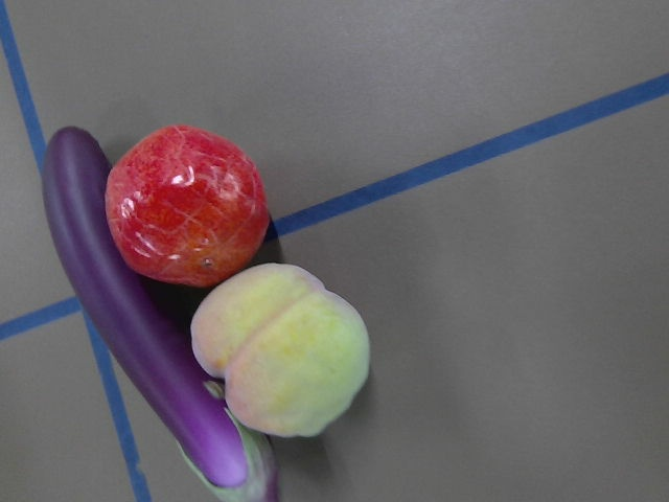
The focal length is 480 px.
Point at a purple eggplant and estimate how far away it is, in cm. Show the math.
Location: (138, 316)
Edges: (110, 348), (187, 304)
Span in the image = sqrt((187 - 110)**2 + (348 - 304)**2) = 89 px
True span ~ 4.6 cm
Distance from the camera = focal length * true span / span in the image = 480 * 4.6 / 89 = 24.8 cm
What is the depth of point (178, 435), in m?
0.247
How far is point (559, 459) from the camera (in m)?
0.245
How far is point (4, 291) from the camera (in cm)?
31.1
